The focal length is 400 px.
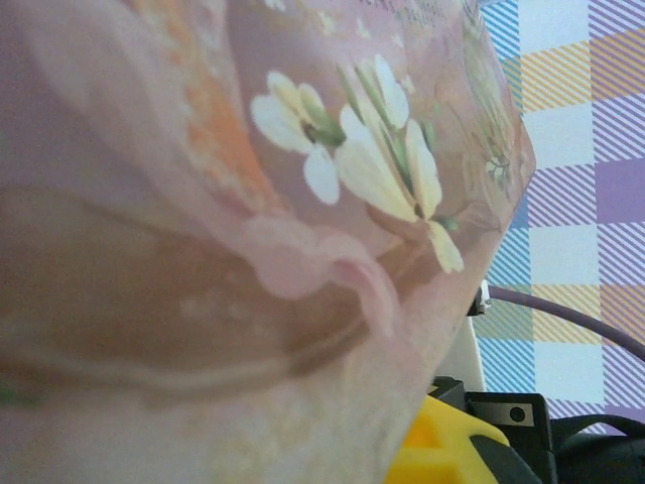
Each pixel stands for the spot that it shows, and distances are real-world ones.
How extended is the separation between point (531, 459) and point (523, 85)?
0.608 m

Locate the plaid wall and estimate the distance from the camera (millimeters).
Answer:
[595,121], 566 millimeters

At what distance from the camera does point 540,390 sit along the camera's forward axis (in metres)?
0.608

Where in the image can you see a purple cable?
(565, 311)

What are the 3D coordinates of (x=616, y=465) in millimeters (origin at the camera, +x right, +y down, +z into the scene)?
(146, 108, 192)

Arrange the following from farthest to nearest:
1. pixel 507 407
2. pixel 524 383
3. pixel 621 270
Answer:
1. pixel 524 383
2. pixel 621 270
3. pixel 507 407

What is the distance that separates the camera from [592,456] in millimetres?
199

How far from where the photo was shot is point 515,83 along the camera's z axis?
0.611 m

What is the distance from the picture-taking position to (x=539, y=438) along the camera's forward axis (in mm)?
156

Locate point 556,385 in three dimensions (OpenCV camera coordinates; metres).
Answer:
(0.367, 0.218, 0.599)

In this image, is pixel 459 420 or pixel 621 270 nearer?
pixel 459 420

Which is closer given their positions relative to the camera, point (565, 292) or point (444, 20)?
point (444, 20)

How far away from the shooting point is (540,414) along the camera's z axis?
0.160 m

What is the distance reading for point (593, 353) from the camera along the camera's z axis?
0.576 meters

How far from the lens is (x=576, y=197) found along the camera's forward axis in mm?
579

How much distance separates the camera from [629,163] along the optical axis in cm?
55.0

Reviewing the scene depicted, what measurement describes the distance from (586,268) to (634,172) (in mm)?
147

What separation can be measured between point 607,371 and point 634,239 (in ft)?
0.638

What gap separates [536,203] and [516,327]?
0.196 meters
